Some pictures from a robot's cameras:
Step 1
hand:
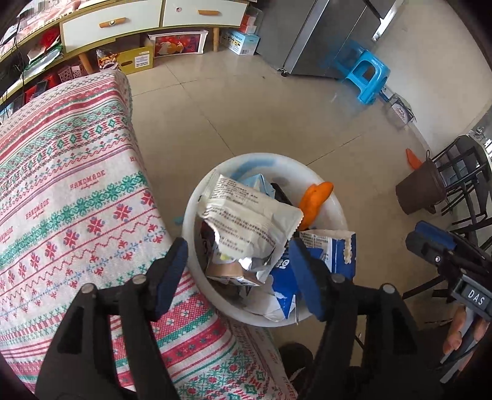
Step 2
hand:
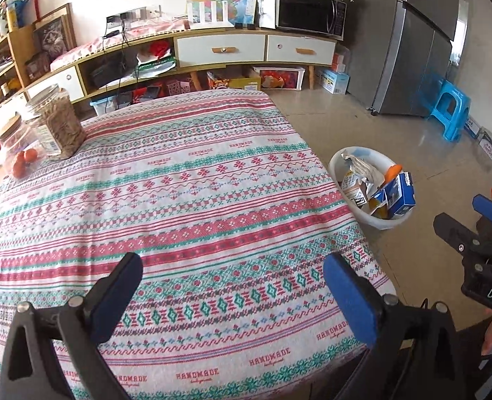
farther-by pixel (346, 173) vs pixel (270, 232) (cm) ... 13.4
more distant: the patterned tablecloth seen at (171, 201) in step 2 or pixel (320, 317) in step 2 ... patterned tablecloth seen at (171, 201) in step 2
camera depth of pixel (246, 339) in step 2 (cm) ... 17.8
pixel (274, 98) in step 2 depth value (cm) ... 115.5
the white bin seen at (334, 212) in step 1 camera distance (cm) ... 21.1
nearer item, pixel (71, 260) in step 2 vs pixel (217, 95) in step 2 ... pixel (71, 260) in step 2
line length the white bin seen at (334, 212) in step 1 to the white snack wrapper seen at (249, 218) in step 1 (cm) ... 12.4
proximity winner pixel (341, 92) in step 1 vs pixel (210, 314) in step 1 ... pixel (210, 314) in step 1
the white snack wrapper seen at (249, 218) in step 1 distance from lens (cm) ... 15.5
